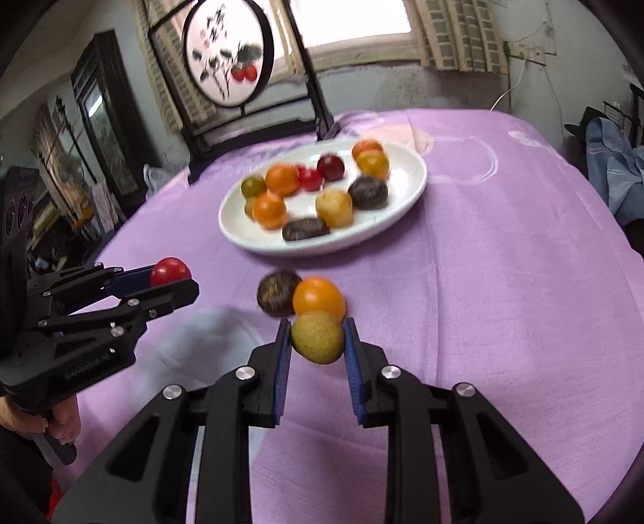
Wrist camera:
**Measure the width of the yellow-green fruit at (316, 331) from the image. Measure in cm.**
2.4

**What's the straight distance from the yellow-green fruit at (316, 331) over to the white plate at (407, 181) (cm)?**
23.1

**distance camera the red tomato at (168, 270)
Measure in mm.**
140

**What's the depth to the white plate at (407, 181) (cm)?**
26.7

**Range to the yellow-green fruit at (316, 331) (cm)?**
10.6

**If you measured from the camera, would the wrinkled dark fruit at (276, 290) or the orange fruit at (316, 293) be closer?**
orange fruit

